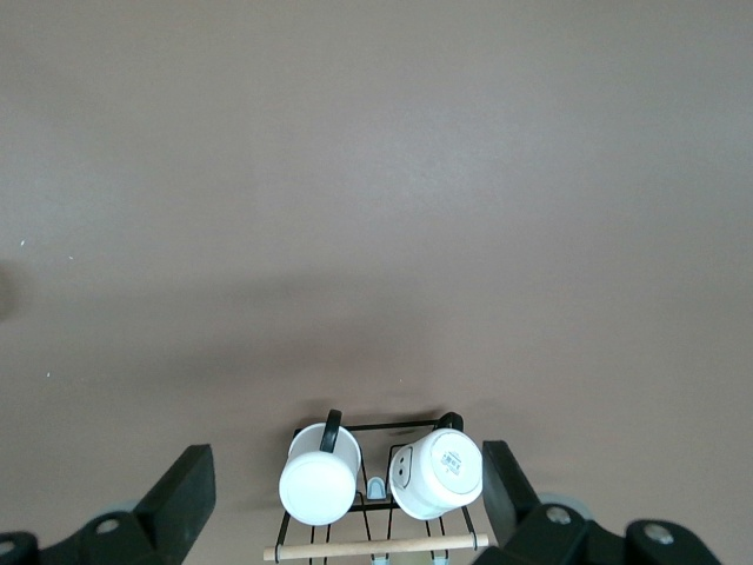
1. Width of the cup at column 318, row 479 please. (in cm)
Close to 8.2 cm.
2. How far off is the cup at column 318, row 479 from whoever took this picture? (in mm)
It's about 519 mm away.
